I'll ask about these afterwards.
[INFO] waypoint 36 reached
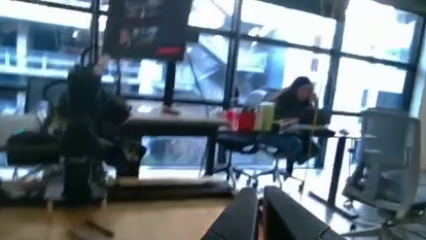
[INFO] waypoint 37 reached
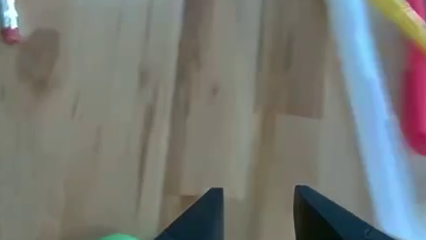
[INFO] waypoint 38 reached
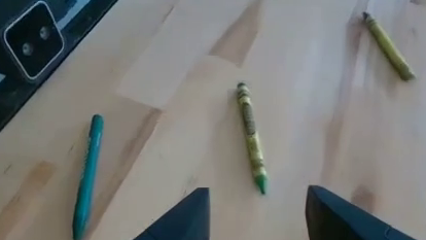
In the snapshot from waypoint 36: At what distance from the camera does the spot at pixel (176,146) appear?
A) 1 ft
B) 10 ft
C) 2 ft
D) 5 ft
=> B) 10 ft
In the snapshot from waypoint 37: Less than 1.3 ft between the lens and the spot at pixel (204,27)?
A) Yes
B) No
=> A) Yes
